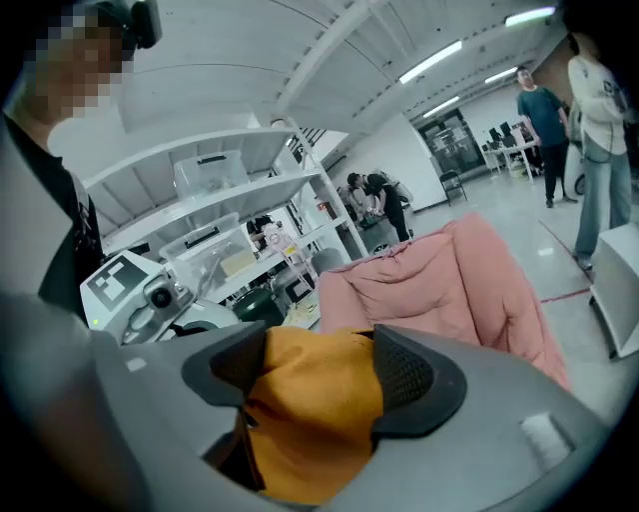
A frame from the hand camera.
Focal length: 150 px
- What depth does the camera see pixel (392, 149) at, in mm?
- 3520 mm
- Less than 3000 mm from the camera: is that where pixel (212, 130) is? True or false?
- true
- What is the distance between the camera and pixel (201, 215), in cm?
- 68.1 cm
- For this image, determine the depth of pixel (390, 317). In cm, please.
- 47.0 cm
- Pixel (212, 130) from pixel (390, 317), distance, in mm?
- 2304 mm
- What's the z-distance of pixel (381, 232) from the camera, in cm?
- 419.6 cm
